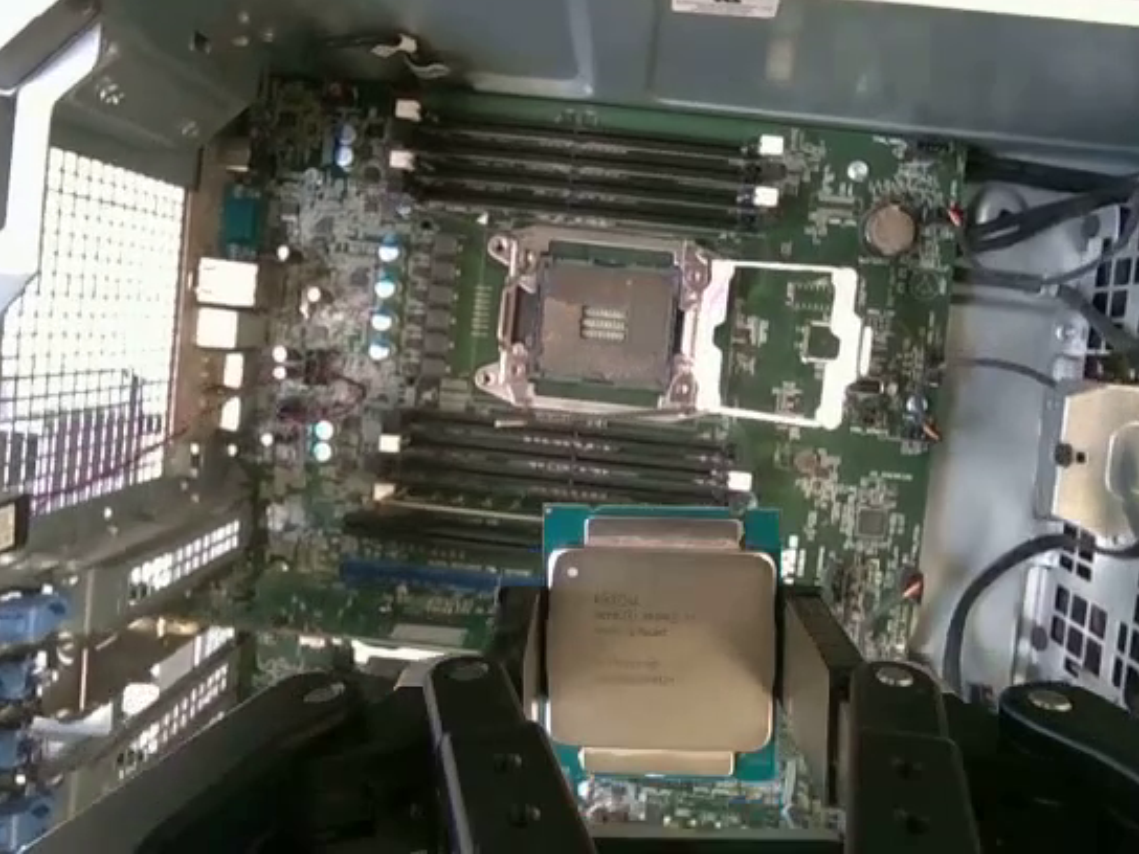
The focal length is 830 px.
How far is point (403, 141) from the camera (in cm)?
33.5
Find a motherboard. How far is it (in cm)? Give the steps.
Location: (537, 304)
Opposite edges: (263, 353), (935, 411)
Apparent size = sqrt((935 - 263)^2 + (411 - 353)^2) = 674 px
True size ≈ 28.4 cm
Distance = focal length * true size / apparent size = 830 * 28.4 / 674 = 35.0 cm
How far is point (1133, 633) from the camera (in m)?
0.302
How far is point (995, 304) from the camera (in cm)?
36.0
